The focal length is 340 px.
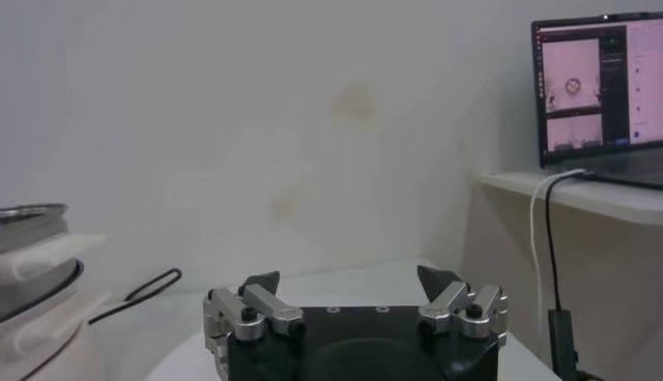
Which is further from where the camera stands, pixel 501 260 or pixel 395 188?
pixel 501 260

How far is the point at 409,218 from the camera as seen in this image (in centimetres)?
70.6

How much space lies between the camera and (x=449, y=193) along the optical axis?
71.1cm

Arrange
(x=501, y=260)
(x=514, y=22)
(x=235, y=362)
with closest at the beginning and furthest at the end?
(x=235, y=362), (x=514, y=22), (x=501, y=260)

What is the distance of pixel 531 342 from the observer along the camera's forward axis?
799mm

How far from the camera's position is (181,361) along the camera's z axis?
408 mm

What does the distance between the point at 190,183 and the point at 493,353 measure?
0.598 m

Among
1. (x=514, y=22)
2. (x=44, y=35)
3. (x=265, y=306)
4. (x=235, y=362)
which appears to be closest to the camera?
(x=235, y=362)

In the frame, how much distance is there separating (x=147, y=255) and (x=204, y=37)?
1.342ft

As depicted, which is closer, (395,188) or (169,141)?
(169,141)

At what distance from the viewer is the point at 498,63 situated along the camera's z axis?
26.93 inches

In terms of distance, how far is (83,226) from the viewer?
2.019 ft

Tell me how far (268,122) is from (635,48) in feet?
2.298

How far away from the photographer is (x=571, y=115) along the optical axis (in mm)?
628

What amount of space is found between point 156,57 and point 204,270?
394 mm

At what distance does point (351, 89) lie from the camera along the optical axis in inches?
25.42

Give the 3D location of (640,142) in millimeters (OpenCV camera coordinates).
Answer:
(592, -106, 653)

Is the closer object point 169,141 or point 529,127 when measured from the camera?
point 169,141

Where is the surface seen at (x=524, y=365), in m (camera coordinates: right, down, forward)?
(0.211, 0.187, 0.373)

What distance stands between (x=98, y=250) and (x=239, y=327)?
62.4 centimetres

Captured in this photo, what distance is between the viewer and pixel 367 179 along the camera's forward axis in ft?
2.227

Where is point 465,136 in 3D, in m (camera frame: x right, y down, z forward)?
(0.269, -0.125, 0.697)

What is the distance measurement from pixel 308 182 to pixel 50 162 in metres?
0.457
